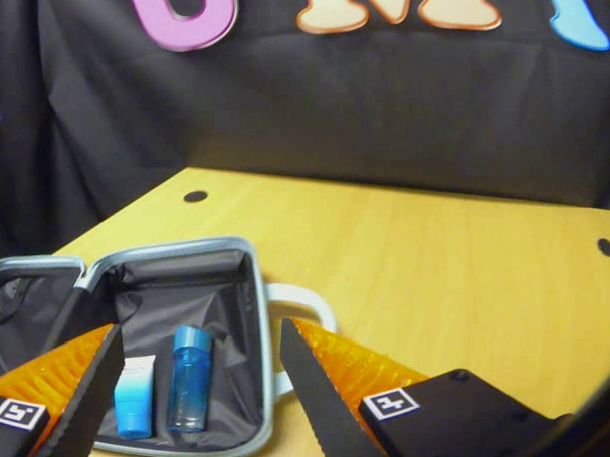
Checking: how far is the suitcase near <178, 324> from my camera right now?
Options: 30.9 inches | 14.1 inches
14.1 inches
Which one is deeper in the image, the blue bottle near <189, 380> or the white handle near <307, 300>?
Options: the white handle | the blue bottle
the white handle
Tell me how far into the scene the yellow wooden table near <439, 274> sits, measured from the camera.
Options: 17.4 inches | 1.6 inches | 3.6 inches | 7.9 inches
17.4 inches
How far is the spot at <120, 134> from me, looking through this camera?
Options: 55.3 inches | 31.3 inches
31.3 inches
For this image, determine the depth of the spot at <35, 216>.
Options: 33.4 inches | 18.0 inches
33.4 inches
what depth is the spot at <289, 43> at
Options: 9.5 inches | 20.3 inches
20.3 inches
